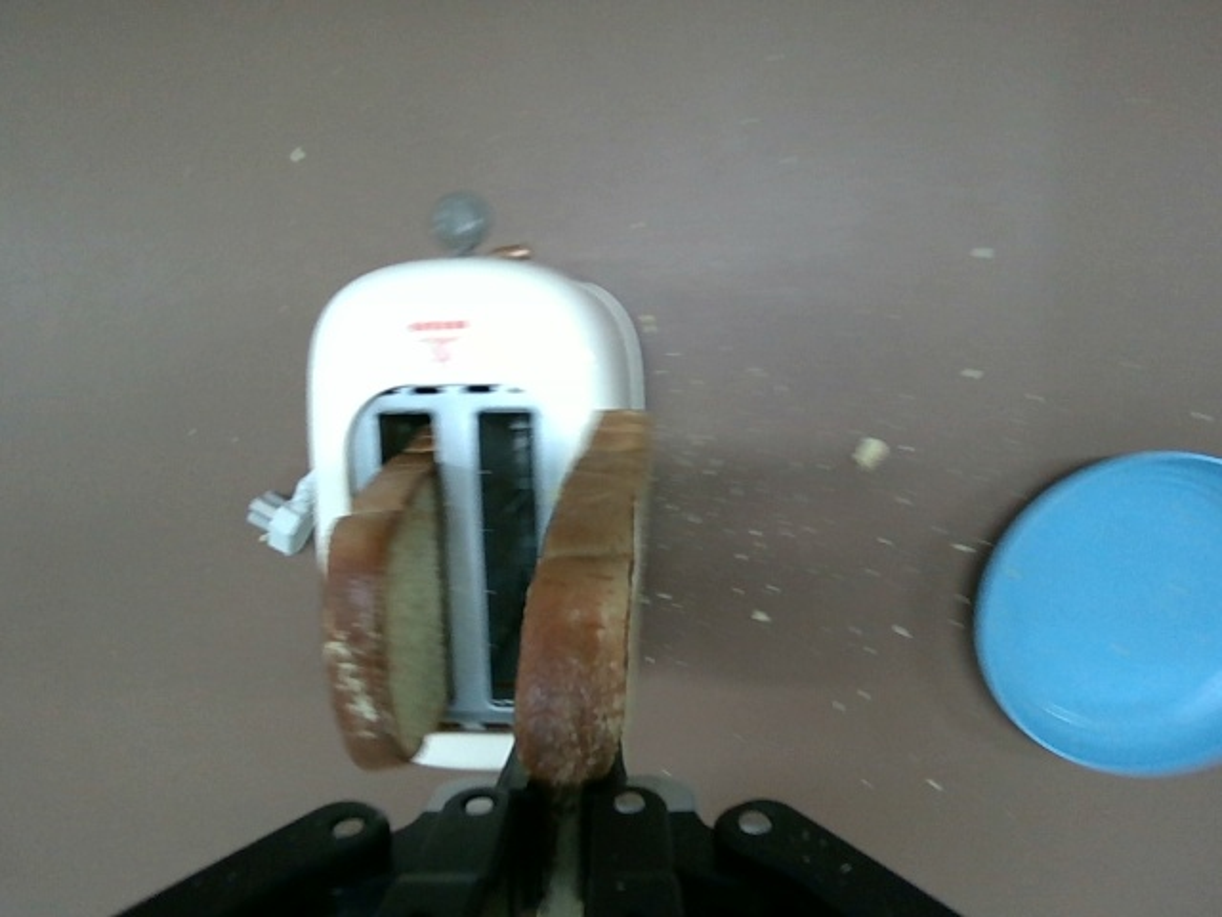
How wide does the held slice measure? A rough figure will do. Reply in plain English. Answer: Width-wise, the held slice comes in at 2 centimeters.
Which lies at a shorter distance from the camera: the held slice or the toaster? Reply in plain English. Answer: Out of the held slice and the toaster, closest to the camera is the held slice.
